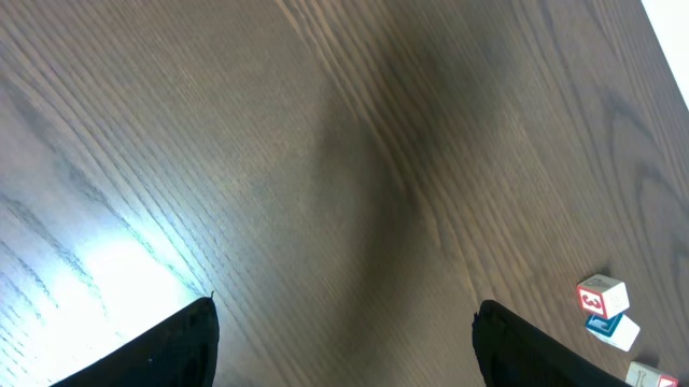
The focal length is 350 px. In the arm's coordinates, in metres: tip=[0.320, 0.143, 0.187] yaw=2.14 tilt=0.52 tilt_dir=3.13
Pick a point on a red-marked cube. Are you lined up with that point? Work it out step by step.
Red-marked cube: pixel (602, 296)
Spot straight below the gripper: (273, 228)
Offset right in the image ≈ 0.321 m
Offset up in the image ≈ -0.075 m
Image right, in the arm's axes = (cos(yaw), sin(yaw)) = (cos(2.14), sin(2.14)) = (-0.539, 0.842)
Image up, in the arm's axes = (-sin(yaw), cos(yaw)) = (-0.842, -0.539)
Move = offset right · image right + offset up · image up = 0.321 · (-0.539, 0.842) + (-0.075) · (-0.842, -0.539) = (-0.110, 0.311) m
Target = tip + move = (0.320, 0.143) + (-0.110, 0.311) = (0.210, 0.454) m
Length of the move = √((-0.110)² + 0.311²) = 0.330 m
Lined up (within 0.02 m)? 0.330 ≥ 0.02, so no
